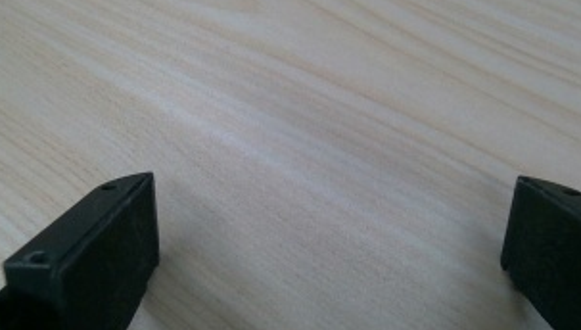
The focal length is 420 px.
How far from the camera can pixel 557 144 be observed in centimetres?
11.9

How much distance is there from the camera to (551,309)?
0.075 metres

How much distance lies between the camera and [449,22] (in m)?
0.141

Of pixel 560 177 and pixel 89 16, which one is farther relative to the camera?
pixel 89 16

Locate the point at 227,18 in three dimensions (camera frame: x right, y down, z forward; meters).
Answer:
(-0.022, -0.051, 0.143)

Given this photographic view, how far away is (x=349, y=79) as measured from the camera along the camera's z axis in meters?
0.130

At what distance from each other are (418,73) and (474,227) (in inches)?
2.00

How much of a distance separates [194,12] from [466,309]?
0.124 metres

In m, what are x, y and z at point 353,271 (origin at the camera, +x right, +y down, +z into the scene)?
(0.016, 0.026, 0.103)

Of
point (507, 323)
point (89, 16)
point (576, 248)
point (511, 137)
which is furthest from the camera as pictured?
point (89, 16)

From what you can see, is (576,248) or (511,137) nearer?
(576,248)

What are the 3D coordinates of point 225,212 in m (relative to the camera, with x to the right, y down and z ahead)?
(-0.017, 0.012, 0.111)

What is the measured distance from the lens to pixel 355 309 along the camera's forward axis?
0.099 metres

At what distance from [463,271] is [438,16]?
8.7cm

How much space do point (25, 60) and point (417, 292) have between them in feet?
0.456

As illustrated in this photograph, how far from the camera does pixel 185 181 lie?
0.377 ft

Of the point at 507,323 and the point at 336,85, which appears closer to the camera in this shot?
the point at 507,323

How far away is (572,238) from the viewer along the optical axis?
0.070m

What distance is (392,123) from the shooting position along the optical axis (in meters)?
0.122

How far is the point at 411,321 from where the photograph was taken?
0.098 meters

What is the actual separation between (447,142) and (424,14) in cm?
5.1

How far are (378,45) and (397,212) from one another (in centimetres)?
5.8

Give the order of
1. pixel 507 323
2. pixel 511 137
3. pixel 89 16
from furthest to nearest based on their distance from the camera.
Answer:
pixel 89 16, pixel 511 137, pixel 507 323
